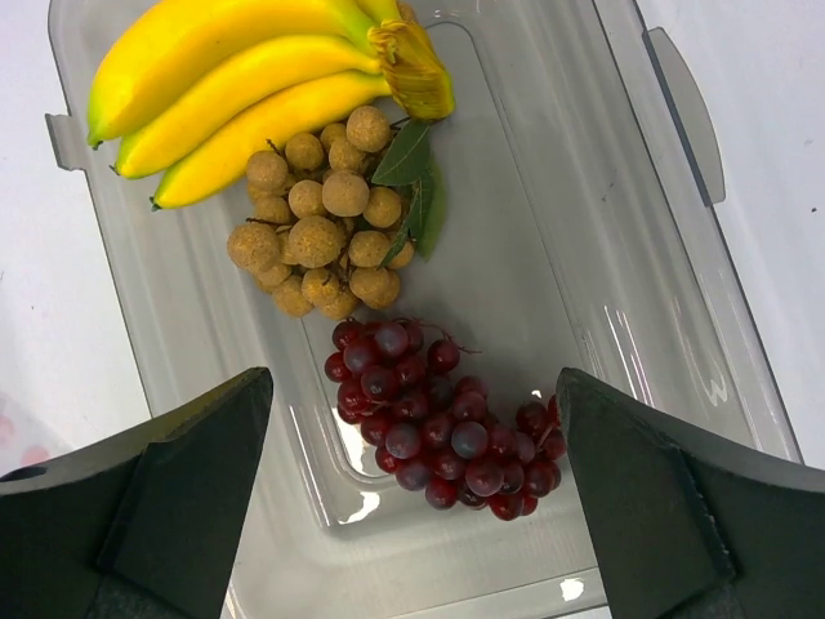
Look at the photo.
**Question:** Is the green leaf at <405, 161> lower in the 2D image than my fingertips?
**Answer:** No.

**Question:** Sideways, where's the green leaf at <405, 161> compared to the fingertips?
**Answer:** About 0.4 centimetres left.

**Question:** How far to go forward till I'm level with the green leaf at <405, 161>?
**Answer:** 15.9 centimetres or so.

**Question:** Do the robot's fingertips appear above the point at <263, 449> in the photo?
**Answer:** Yes.

